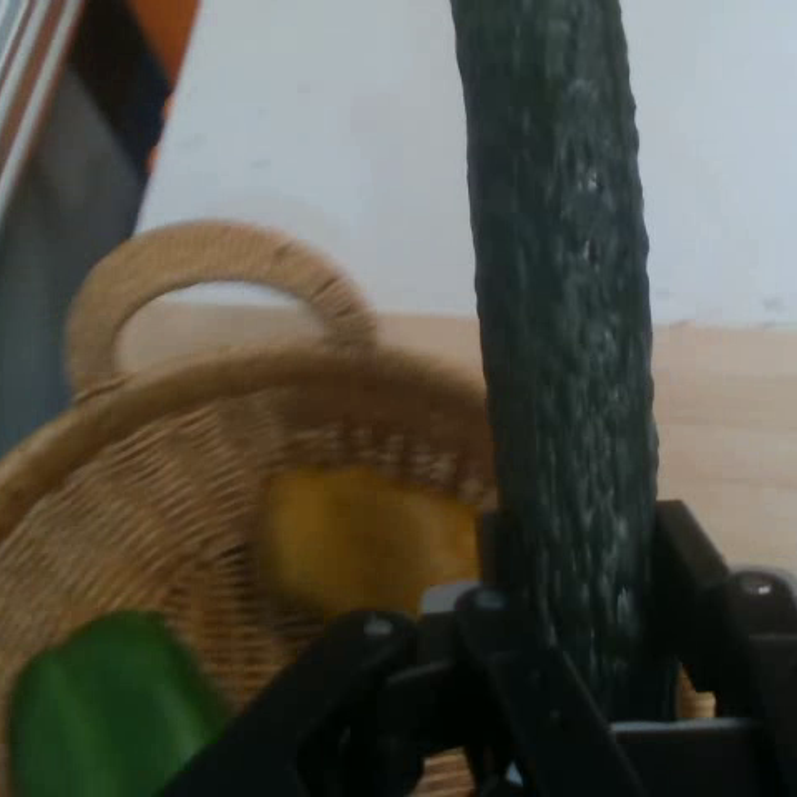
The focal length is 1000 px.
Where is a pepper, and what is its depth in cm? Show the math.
Pixel: (107, 708)
Edges: (10, 704), (224, 704)
Apparent span = 224 - 10 = 214 px
True span ~ 6.7 cm
Depth = focal length * true span / apparent span = 1000 * 6.7 / 214 = 31.3 cm
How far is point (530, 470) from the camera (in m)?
0.160
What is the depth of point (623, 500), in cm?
15.9
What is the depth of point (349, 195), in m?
0.468
